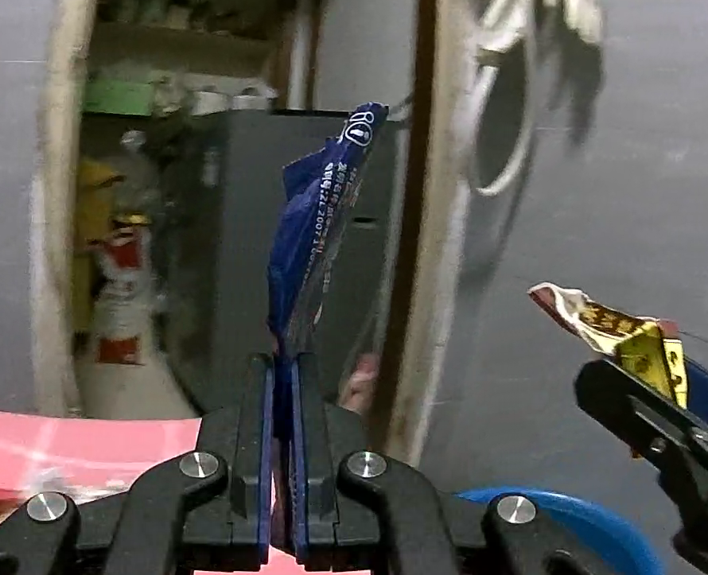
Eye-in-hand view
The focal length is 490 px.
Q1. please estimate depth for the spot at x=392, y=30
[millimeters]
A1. 1336 mm

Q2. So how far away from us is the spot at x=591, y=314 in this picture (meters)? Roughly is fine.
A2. 0.17 m

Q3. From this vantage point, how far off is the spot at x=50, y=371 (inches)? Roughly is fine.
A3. 26 in

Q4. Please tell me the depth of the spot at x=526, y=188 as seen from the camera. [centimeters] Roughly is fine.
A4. 92 cm

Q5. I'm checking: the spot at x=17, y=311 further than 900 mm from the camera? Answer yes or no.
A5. No

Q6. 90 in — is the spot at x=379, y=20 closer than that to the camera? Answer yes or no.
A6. Yes

